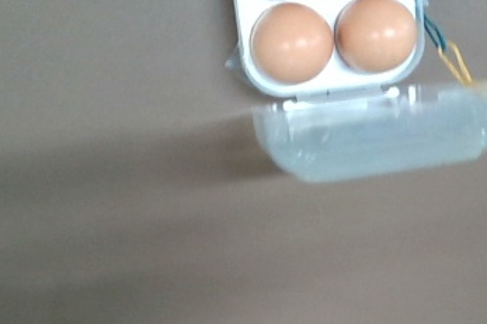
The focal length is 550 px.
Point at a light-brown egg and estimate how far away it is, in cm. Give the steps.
Location: (376, 35)
Edge pixels: (336, 33), (417, 33)
Apparent span = 417 − 336 = 81 px
Actual span ≈ 4.2 cm
Distance = focal length × actual span ÷ apparent span = 550 × 4.2 ÷ 81 = 28.5 cm
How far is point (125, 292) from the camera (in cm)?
33.7
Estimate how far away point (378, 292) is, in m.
0.37
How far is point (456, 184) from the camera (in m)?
0.36
